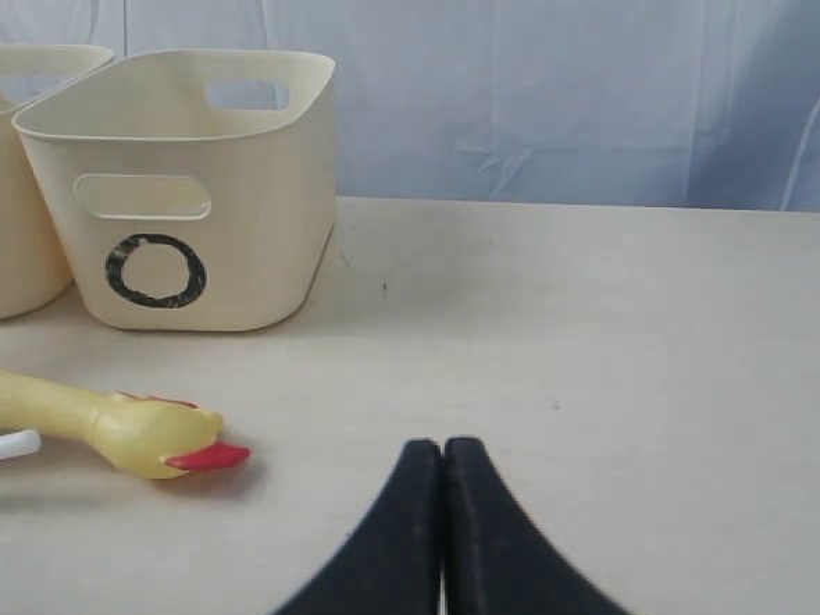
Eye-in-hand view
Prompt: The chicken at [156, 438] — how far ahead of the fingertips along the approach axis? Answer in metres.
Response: 0.203 metres

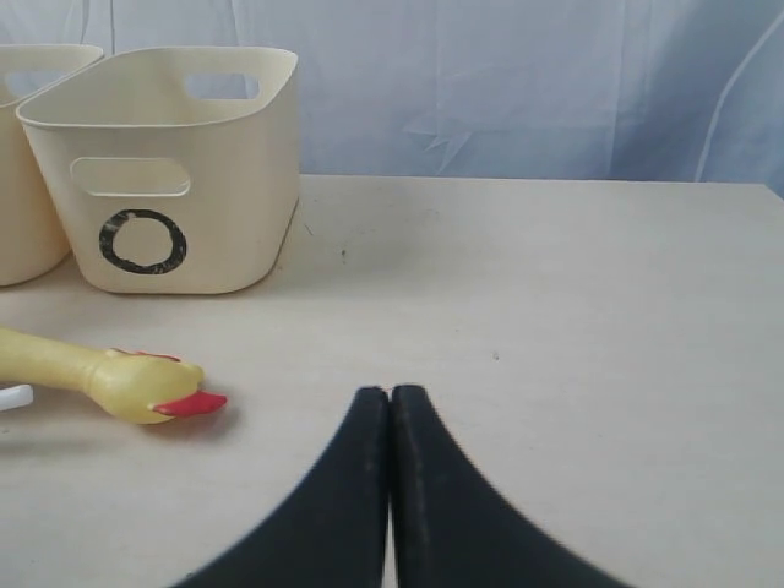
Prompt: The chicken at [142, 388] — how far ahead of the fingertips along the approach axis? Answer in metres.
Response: 0.203 metres

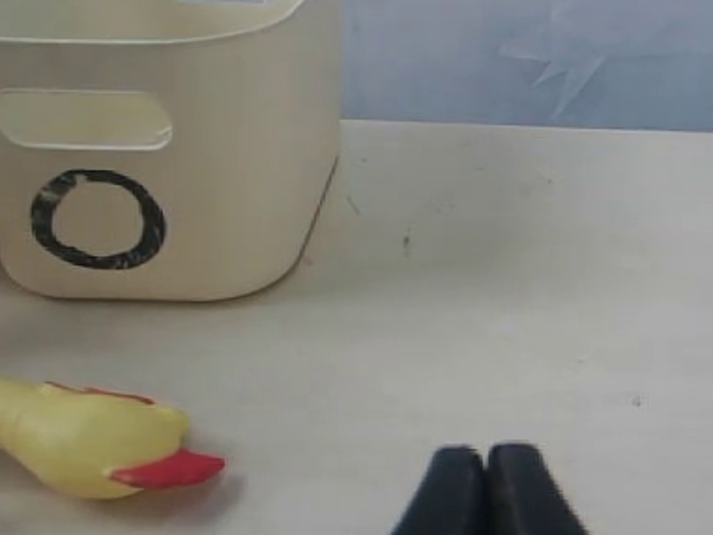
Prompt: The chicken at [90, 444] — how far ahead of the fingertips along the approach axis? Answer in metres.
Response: 0.202 metres

